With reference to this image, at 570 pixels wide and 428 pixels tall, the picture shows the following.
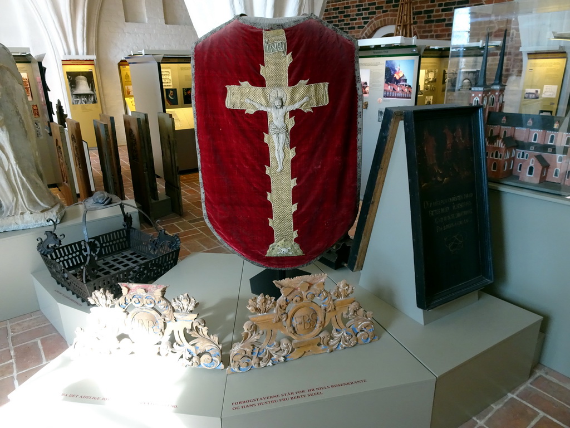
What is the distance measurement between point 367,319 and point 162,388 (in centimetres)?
95

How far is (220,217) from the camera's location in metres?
2.15

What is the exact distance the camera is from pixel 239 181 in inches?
83.4

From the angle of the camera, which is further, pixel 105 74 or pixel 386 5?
pixel 105 74

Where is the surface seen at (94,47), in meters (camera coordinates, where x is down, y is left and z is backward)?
(-3.82, 4.37, -9.55)

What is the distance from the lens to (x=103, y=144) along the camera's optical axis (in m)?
4.70

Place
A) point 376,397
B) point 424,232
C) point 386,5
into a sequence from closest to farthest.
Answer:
point 376,397 → point 424,232 → point 386,5

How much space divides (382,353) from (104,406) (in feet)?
3.90

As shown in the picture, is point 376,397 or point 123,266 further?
point 123,266

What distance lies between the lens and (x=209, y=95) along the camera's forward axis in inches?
79.3

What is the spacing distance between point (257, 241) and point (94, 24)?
9404 mm

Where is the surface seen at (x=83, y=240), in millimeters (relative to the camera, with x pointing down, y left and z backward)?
(191, 1455, -2998)

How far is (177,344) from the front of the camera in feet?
6.05

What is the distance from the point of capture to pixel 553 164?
7.26ft

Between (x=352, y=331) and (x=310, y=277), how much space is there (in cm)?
36

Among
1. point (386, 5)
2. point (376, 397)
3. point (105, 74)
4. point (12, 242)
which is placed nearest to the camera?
point (376, 397)

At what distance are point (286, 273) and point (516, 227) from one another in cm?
134

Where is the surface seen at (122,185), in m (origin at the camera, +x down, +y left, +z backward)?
(-0.33, 1.91, -4.88)

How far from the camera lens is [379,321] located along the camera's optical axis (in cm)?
212

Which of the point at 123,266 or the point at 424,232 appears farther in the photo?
the point at 123,266

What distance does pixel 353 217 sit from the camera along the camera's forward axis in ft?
7.58

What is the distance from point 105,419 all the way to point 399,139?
69.8 inches

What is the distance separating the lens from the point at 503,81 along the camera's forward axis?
95.5 inches
